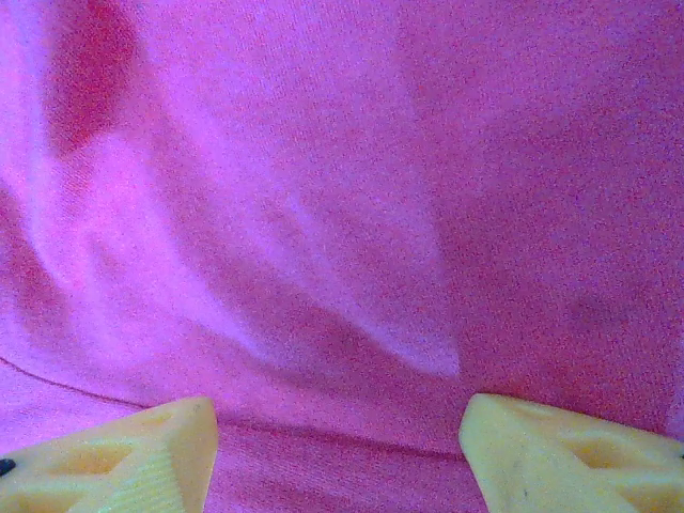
* **point (63,311) observed depth:** 127 mm.
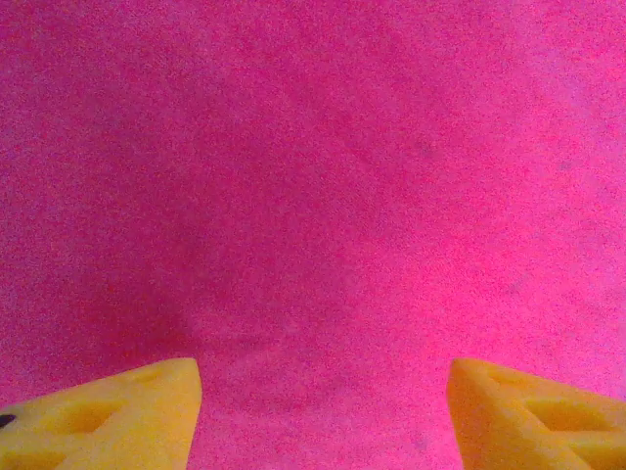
* **point (409,175) observed depth:** 122 mm.
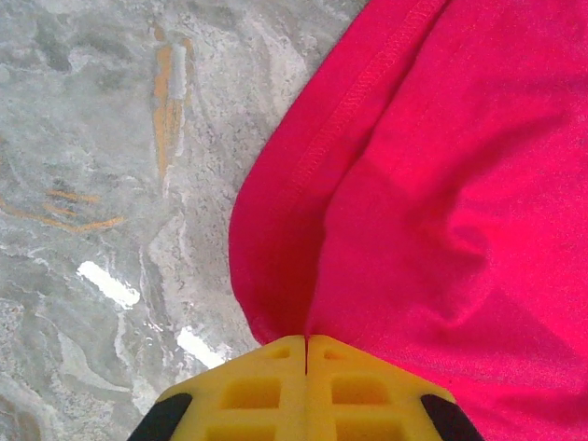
* **point (495,417) observed depth:** 172 mm.
